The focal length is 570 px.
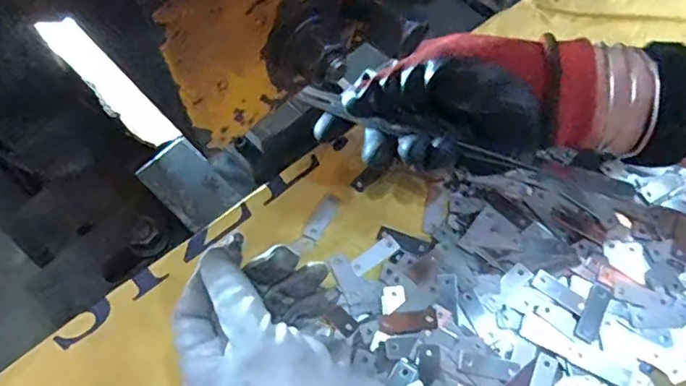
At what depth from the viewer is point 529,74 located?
0.985 feet

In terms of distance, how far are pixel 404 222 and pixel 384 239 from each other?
19 mm

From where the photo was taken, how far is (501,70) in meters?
0.302

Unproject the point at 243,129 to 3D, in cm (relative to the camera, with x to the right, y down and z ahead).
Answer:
(-4.1, -2.6, 23.6)

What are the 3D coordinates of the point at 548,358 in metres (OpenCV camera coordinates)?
(0.120, 0.096, 0.332)

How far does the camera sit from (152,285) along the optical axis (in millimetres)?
351

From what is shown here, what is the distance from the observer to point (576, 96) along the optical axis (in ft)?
0.994

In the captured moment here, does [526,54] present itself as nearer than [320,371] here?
No

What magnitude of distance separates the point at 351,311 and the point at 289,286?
69mm

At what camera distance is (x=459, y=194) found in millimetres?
382

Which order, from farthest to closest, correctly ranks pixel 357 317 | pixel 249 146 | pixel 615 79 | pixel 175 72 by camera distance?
pixel 249 146
pixel 357 317
pixel 615 79
pixel 175 72

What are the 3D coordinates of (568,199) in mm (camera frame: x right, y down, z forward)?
(148, 4, 374)

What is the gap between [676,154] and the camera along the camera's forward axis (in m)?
0.311

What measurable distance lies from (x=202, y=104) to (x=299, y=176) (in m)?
0.183

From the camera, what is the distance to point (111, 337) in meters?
0.338

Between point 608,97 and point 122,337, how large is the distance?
306 mm

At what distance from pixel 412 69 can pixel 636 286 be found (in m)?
0.193

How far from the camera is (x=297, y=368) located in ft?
0.804

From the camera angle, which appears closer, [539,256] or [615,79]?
[615,79]

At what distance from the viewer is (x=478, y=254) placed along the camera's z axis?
35.8cm

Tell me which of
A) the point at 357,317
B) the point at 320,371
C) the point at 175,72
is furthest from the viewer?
the point at 357,317

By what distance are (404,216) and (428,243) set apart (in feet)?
0.085
